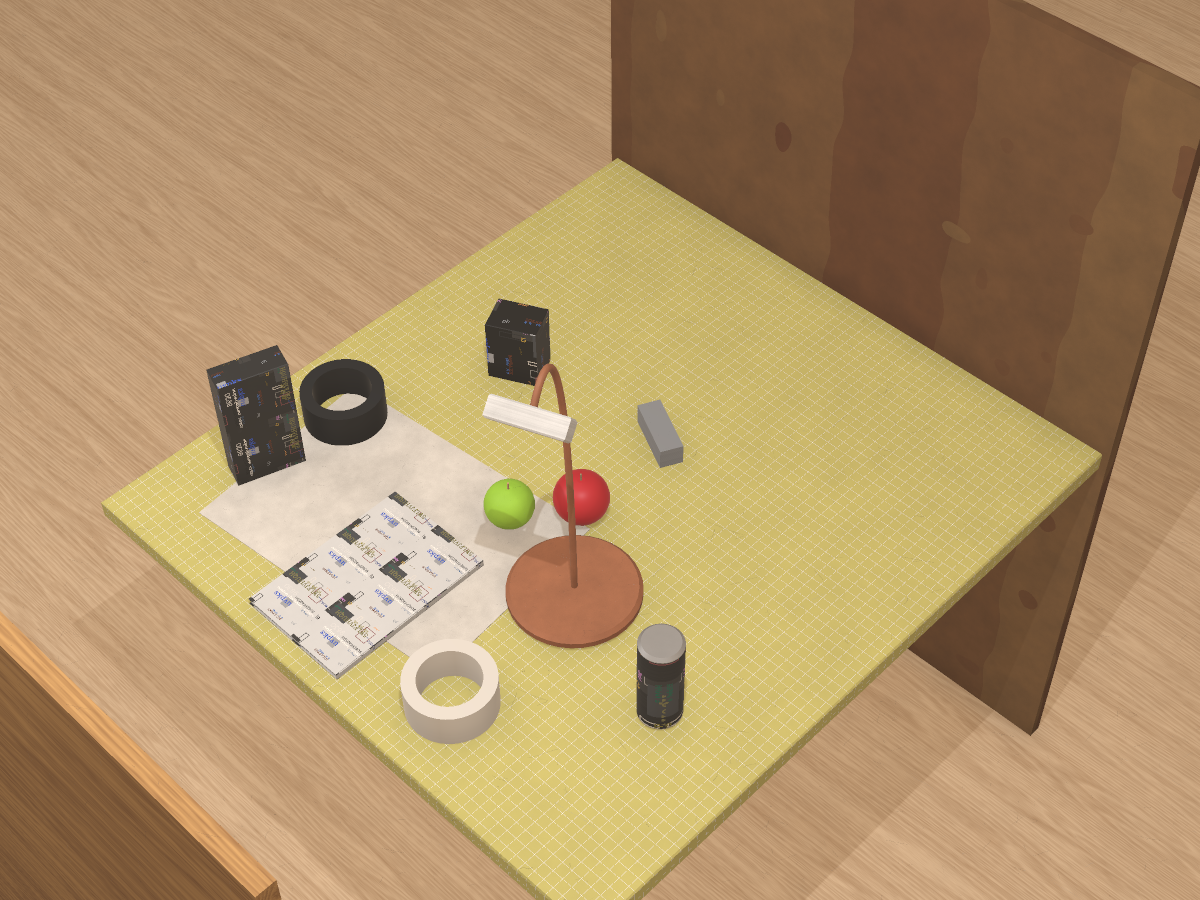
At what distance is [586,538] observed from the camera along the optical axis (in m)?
2.304

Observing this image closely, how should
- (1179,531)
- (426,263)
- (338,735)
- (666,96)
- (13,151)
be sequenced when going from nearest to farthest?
(666,96)
(338,735)
(1179,531)
(426,263)
(13,151)

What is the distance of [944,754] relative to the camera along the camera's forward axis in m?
2.853

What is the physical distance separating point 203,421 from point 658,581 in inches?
51.40

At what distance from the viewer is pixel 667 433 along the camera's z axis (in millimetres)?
2404

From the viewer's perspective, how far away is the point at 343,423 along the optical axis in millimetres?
2403

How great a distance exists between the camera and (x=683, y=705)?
214.2cm

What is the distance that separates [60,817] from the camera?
70.14 inches

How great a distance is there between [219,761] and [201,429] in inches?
27.11

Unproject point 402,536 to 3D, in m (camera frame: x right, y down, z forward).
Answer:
(-0.240, 0.105, 2.320)

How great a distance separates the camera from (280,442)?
93.36 inches

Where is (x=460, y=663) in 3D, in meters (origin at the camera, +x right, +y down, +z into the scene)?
(-0.159, 0.243, 2.172)

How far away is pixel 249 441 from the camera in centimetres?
234.5

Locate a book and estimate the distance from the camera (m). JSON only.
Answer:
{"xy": [365, 584], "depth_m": 2.271}

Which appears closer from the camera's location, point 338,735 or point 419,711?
point 419,711

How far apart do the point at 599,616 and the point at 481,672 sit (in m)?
0.163

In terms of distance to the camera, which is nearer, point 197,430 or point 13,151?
point 197,430

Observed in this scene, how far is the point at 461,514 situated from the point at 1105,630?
3.880ft
